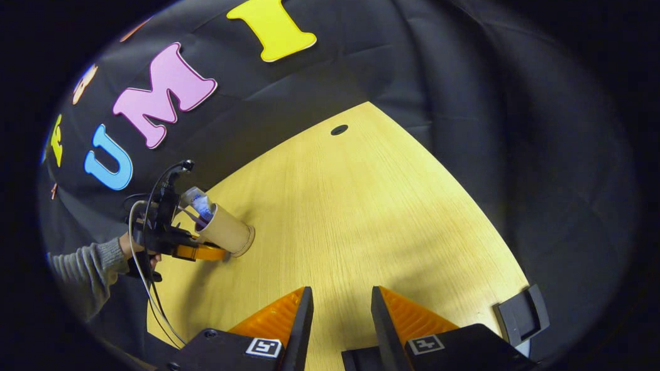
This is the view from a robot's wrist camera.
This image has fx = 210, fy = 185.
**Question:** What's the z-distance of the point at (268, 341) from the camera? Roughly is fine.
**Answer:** approximately 6 cm

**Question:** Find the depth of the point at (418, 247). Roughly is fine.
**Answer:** approximately 21 cm

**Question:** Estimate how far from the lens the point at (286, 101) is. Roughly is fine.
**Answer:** approximately 57 cm

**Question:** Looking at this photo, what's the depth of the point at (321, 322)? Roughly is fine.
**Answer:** approximately 19 cm

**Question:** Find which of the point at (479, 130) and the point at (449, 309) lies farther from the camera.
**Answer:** the point at (479, 130)

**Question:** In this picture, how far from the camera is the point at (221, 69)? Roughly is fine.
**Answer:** approximately 43 cm

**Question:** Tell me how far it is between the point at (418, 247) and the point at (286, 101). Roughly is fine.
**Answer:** approximately 57 cm

